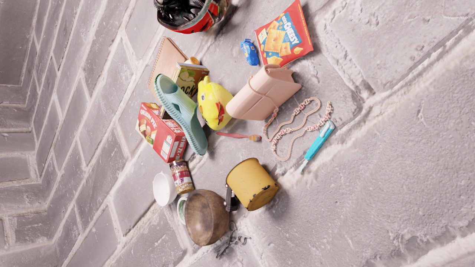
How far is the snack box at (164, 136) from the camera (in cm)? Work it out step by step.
Edges: (140, 108), (182, 155)
Real size ≈ 22.0 cm
Size in pixels = √((182 − 140)² + (155 − 108)²) = 63 px
Focal length ≈ 340 px
Depth = focal length × real size / size in pixels = 340 × 22.0 / 63 = 118.7 cm
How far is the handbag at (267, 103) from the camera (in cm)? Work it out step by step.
Edges: (250, 76), (312, 131)
Real size ≈ 18.8 cm
Size in pixels = √((312 − 250)² + (131 − 76)²) = 83 px
Depth = focal length × real size / size in pixels = 340 × 18.8 / 83 = 77.0 cm
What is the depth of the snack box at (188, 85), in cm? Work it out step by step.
Edges: (192, 64), (171, 119)
Real size ≈ 18.2 cm
Size in pixels = √((192 − 171)² + (119 − 64)²) = 59 px
Depth = focal length × real size / size in pixels = 340 × 18.2 / 59 = 104.9 cm
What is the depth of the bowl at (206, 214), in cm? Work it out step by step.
Edges: (202, 189), (202, 246)
Real size ≈ 16.9 cm
Size in pixels = 246 − 189 = 57 px
Depth = focal length × real size / size in pixels = 340 × 16.9 / 57 = 100.8 cm
